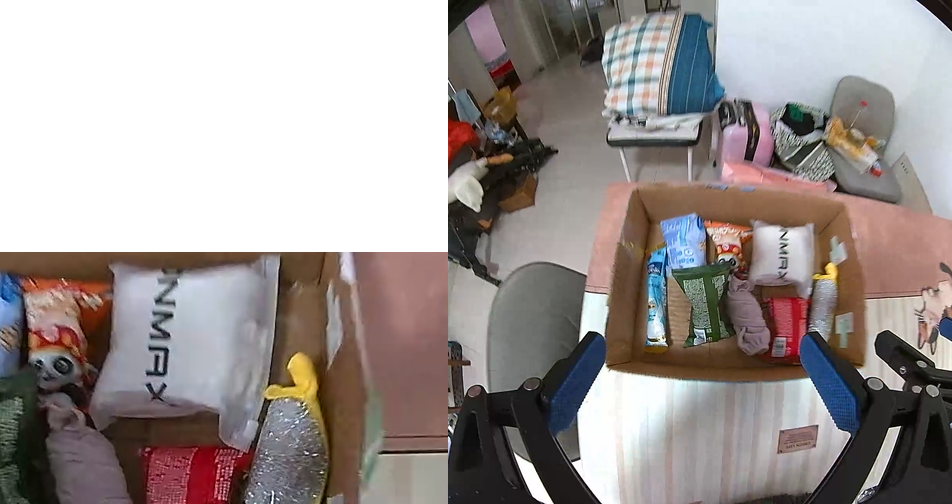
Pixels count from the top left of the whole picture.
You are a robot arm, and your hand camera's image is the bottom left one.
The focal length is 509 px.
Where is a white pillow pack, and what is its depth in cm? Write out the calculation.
Position in the image: (188, 344)
Edge pixels: (112, 328), (271, 354)
Size in pixels = √((271 − 112)² + (354 − 328)²) = 161 px
Actual size ≈ 10.0 cm
Distance from the camera = focal length × actual size ÷ size in pixels = 509 × 10.0 ÷ 161 = 31.6 cm
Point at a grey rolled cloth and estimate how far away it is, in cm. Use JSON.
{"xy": [90, 502], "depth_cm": 29.8}
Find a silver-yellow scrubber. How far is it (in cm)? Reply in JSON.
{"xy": [284, 484], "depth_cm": 28.3}
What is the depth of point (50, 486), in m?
0.319
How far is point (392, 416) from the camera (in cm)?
33.8
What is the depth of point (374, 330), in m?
0.355
